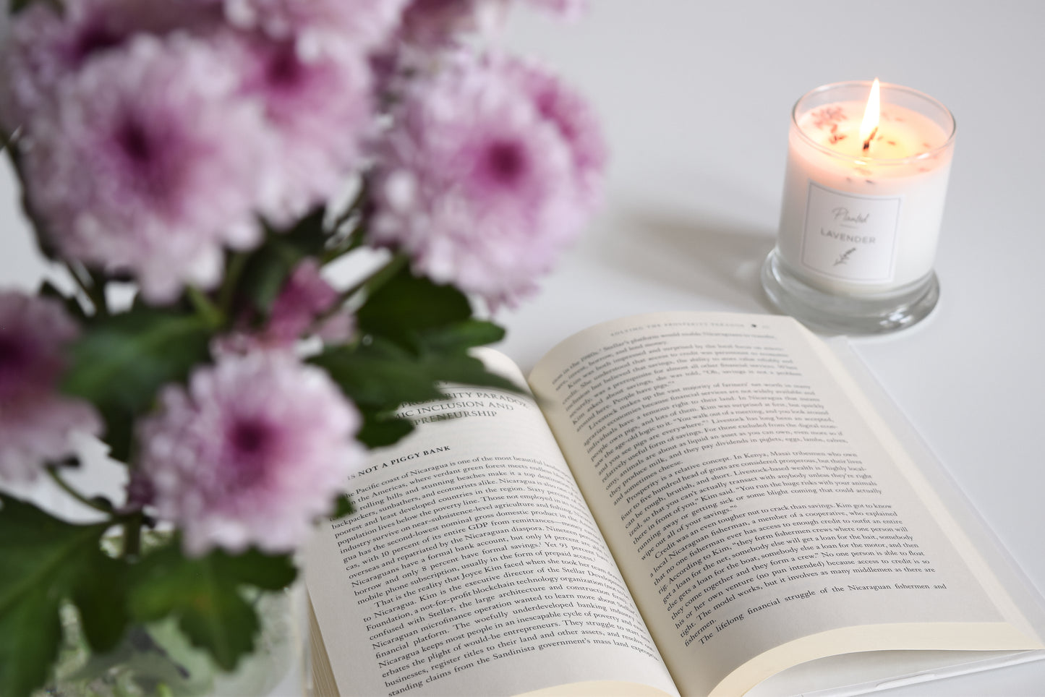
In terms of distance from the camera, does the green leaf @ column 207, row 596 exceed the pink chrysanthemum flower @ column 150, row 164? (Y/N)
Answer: Y
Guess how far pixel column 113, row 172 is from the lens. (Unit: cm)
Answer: 37.3cm
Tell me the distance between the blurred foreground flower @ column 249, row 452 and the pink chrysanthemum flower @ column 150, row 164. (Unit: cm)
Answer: 7.6cm
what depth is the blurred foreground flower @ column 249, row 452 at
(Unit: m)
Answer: 0.394m
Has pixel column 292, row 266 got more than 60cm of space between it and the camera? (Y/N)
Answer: N
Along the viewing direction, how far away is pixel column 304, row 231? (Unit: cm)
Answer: 43.4cm
